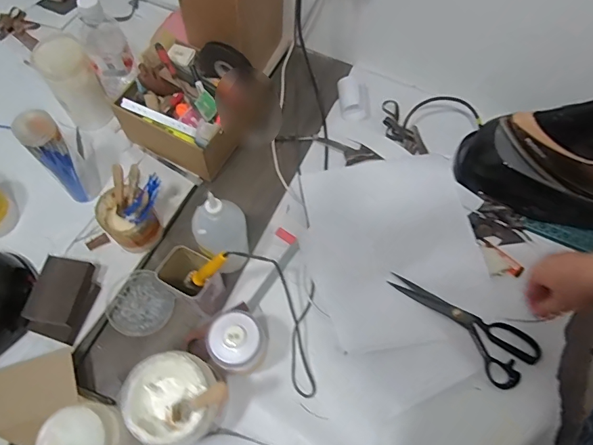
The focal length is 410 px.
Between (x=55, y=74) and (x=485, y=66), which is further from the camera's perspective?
(x=485, y=66)

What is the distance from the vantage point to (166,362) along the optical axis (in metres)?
0.50

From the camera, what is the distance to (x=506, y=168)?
2.377 feet

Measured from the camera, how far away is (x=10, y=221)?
706mm

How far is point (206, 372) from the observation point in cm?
51.4

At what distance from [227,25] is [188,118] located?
6.58 inches

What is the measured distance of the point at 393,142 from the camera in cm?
80.3

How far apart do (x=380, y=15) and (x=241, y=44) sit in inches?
10.43

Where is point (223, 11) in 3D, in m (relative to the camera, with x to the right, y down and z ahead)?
(-0.119, -0.343, 0.675)

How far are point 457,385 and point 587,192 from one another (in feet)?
1.26

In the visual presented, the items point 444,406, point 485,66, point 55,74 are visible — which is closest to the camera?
point 444,406

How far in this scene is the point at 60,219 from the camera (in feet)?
2.42

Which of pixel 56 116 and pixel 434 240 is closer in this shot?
pixel 434 240

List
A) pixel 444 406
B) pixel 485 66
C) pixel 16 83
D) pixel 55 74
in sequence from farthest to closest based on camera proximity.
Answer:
pixel 16 83, pixel 485 66, pixel 55 74, pixel 444 406

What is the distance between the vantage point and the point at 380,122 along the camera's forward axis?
2.758 ft

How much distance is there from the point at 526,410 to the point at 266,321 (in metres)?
0.41

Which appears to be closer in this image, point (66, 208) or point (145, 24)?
point (66, 208)

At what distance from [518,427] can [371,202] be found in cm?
40.8

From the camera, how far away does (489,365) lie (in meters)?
0.64

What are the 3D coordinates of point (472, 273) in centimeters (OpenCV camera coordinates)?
(29.4, 8.6, 70.0)

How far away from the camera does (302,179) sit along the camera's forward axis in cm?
76.0

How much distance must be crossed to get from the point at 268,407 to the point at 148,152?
512mm

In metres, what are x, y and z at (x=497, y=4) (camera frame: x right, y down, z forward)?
(0.319, -0.346, 0.678)
